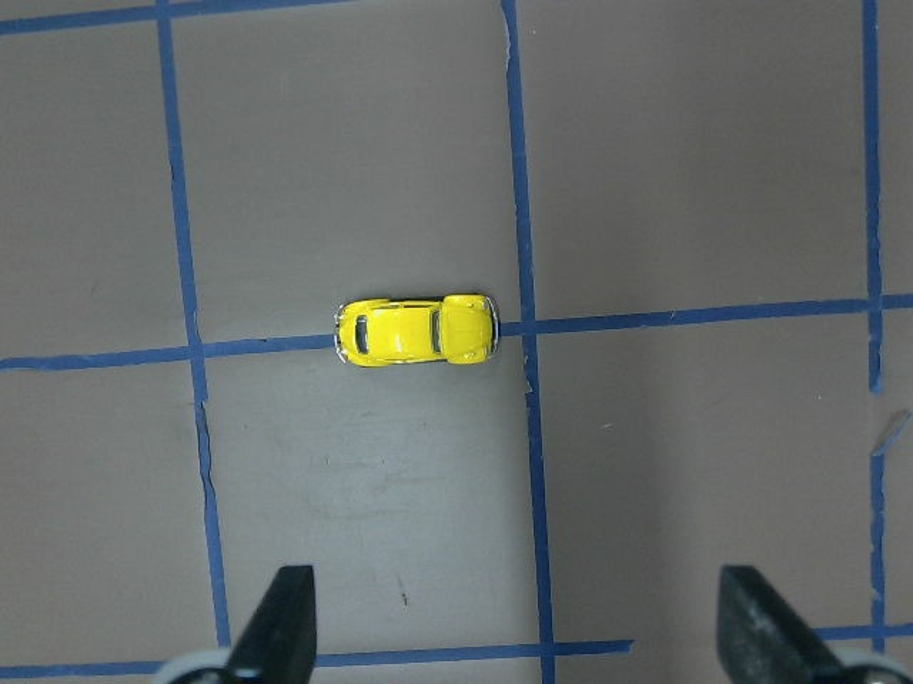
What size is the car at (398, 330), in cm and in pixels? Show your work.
True size ≈ 11.3 cm
Opposite edges: (335, 332), (498, 328)
Size in pixels = √((498 - 335)² + (332 - 328)²) = 163 px
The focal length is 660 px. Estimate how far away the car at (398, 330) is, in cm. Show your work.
Distance from the camera = focal length · true size / size in pixels = 660 · 11.3 / 163 = 45.8 cm
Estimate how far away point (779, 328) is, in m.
0.464
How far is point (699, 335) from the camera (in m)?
0.467
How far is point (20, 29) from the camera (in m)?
0.461
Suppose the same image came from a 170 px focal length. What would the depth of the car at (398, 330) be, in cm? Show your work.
Distance from the camera = focal length · true size / size in pixels = 170 · 11.3 / 163 = 11.8 cm
